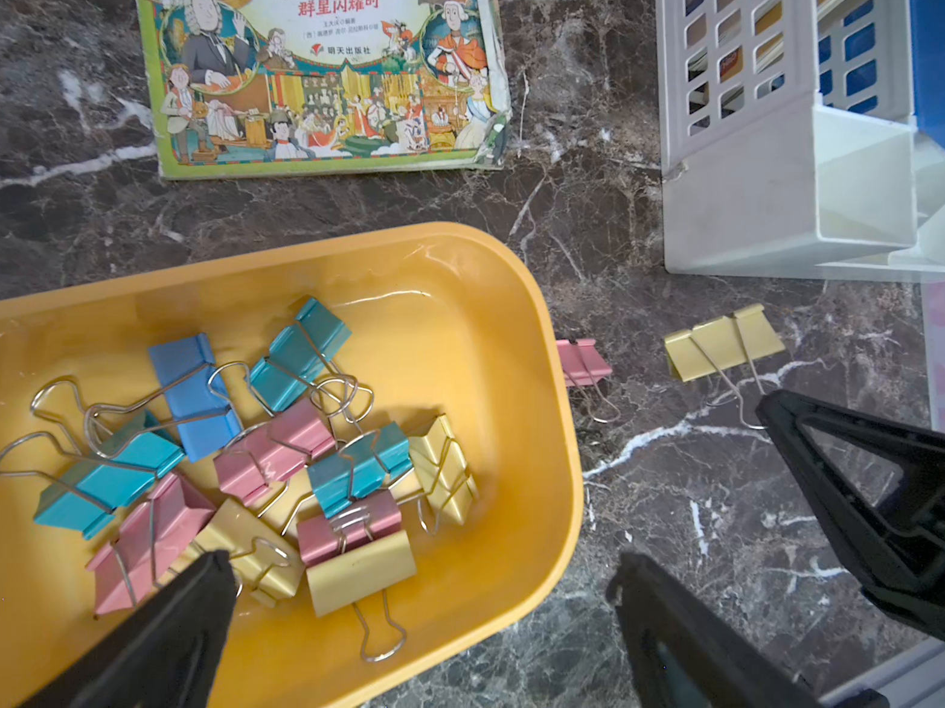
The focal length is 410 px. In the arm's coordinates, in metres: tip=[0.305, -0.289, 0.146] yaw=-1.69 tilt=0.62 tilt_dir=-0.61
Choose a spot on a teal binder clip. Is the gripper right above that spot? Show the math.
Teal binder clip: pixel (374, 460)
Where the gripper would land: (352, 471)
Error right in the image ≈ 0.012 m
Error up in the image ≈ 0.004 m
Image right, in the arm's axes = (cos(yaw), sin(yaw)) = (cos(-1.69), sin(-1.69)) = (-0.119, -0.993)
Image up, in the arm's axes = (-sin(yaw), cos(yaw)) = (0.993, -0.119)
Move = error right × image right + error up × image up = 0.012 × (-0.119, -0.993) + 0.004 × (0.993, -0.119) = (0.003, -0.012) m
Target = tip + move = (0.305, -0.289) + (0.003, -0.012) = (0.308, -0.301) m
Length of the move = √(0.003² + (-0.012)²) = 0.012 m
Lined up (within 0.02 m)? 0.012 < 0.02, so yes
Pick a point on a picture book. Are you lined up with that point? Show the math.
Picture book: pixel (301, 78)
Where the gripper would land: (352, 471)
Error right in the image ≈ -0.026 m
Error up in the image ≈ 0.188 m
Image right, in the arm's axes = (cos(yaw), sin(yaw)) = (cos(-1.69), sin(-1.69)) = (-0.119, -0.993)
Image up, in the arm's axes = (-sin(yaw), cos(yaw)) = (0.993, -0.119)
Move = error right × image right + error up × image up = -0.026 × (-0.119, -0.993) + 0.188 × (0.993, -0.119) = (0.190, 0.003) m
Target = tip + move = (0.305, -0.289) + (0.190, 0.003) = (0.495, -0.286) m
Length of the move = √(0.190² + 0.003²) = 0.190 m
Lined up (within 0.02 m)? 0.190 ≥ 0.02, so no
